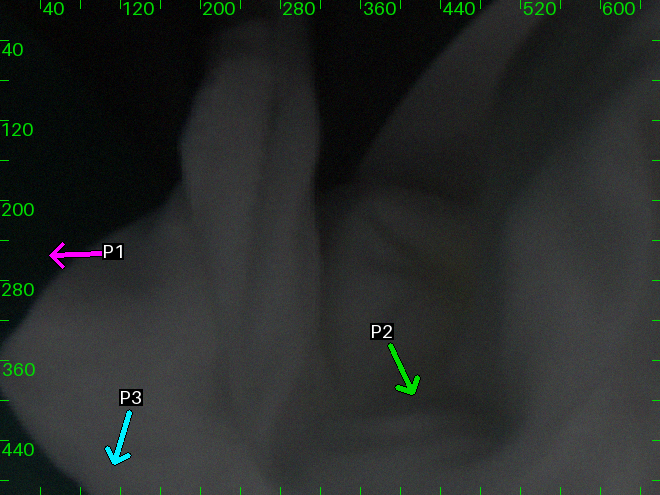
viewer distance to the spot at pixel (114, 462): 97 mm.
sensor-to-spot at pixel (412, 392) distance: 104 mm.
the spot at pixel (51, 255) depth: 107 mm.
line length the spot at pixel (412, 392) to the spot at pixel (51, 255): 48 mm.
